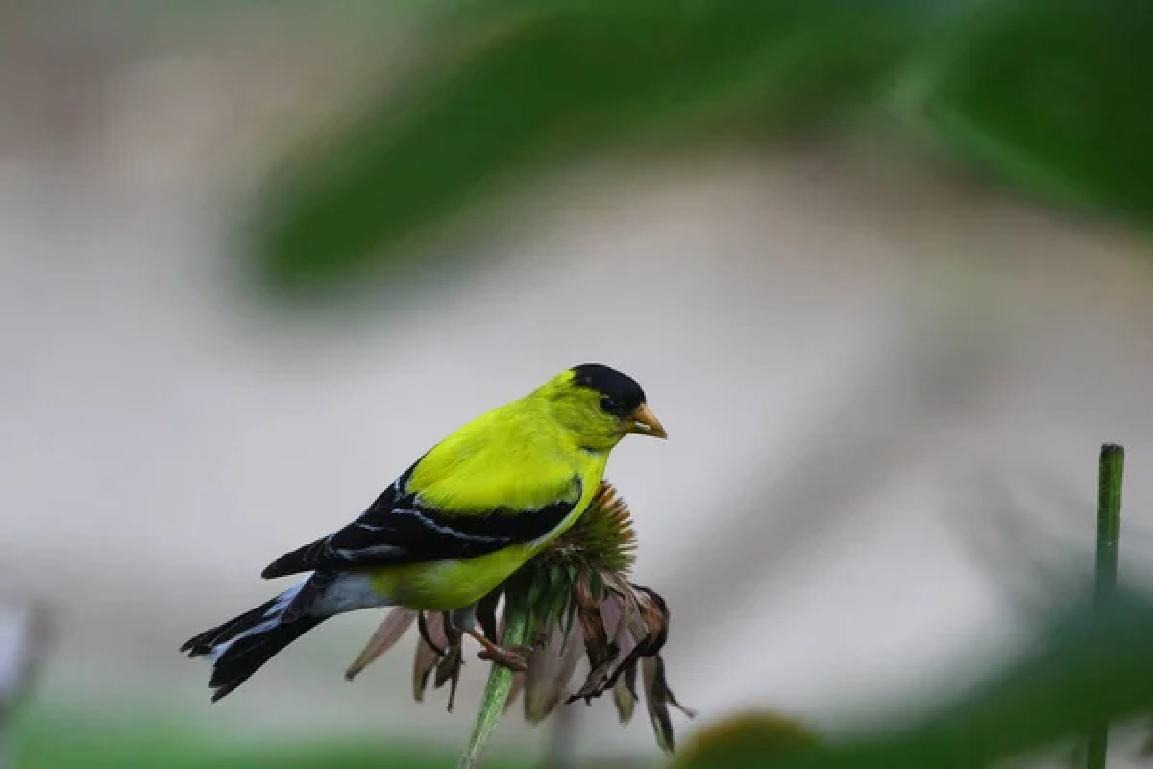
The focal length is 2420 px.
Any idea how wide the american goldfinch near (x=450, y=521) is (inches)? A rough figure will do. 2 in
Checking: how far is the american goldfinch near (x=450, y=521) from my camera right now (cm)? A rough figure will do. 55 cm
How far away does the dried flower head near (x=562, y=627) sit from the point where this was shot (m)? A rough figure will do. 0.55 m
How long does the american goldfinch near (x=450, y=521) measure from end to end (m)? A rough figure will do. 0.12 m
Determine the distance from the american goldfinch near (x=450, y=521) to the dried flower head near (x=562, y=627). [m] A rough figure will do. 0.04 m
